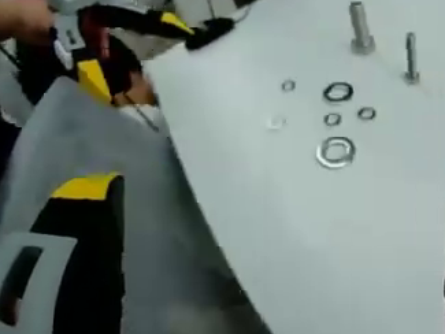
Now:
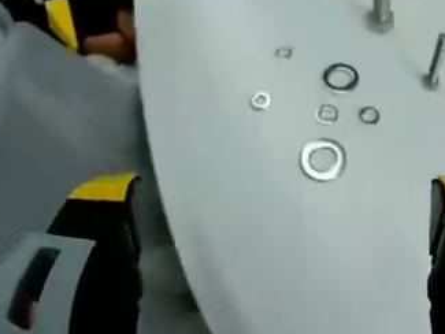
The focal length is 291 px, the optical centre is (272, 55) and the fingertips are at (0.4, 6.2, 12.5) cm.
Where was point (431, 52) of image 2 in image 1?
[405, 51]
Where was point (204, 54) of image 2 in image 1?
[219, 99]
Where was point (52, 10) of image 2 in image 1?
[85, 69]
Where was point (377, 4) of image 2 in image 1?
[358, 32]
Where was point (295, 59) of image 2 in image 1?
[298, 88]
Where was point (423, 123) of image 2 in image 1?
[414, 113]
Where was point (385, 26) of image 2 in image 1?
[368, 49]
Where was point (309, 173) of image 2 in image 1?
[325, 164]
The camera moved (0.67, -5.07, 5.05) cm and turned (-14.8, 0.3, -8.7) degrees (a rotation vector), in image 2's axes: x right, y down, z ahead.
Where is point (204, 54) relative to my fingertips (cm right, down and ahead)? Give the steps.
In image 1: (219, 99)
Lens distortion: small
With the camera's turn undone = (219, 99) rotated by (14.8, -0.3, 8.7) degrees = (217, 15)
Disparity in y = 15 - 54 = -39 px
Pixels from centre = 15 - 55 = -40 px
Depth = (focal length * move down - pixels from centre * move ahead) / disparity = (291 * (-5.07) - (-40) * 5.05) / (-39) = (-1475.37 - (-202)) / (-39) = -1273.37 / (-39) = 32.7 cm
Right of the camera ≈ -7.8 cm
Down from the camera ≈ -0.2 cm
From the fingertips = (right, down, depth) - fingertips = (-7.8, -0.2, 32.7) - (0.4, 6.2, 12.5) = (-8.2, -6.4, 20.2) cm
Would closing now pinch that exact spot? no
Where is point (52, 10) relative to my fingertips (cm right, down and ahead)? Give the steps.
In image 1: (85, 69)
Lens distortion: too large to triangulate
Depth by eye ≈ 18.9 cm
Right of the camera ≈ -18.3 cm
Down from the camera ≈ -3.8 cm
From the fingertips = (right, down, depth) - fingertips = (-18.3, -3.8, 18.9) - (0.4, 6.2, 12.5) = (-18.7, -10.0, 6.4) cm
Would closing now pinch that exact spot? no
